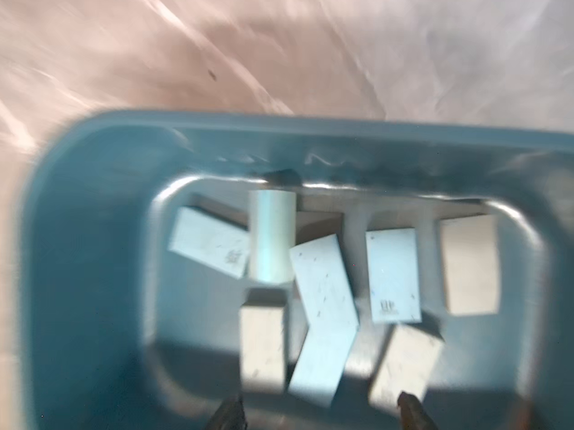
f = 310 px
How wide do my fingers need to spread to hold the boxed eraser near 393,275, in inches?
1.0in.
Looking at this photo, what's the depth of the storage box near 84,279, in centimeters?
14.9cm.
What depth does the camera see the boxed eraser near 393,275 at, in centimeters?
15.5cm.
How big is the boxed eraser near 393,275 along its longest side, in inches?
1.8in.
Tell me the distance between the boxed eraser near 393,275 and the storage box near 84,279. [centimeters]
15.3cm.
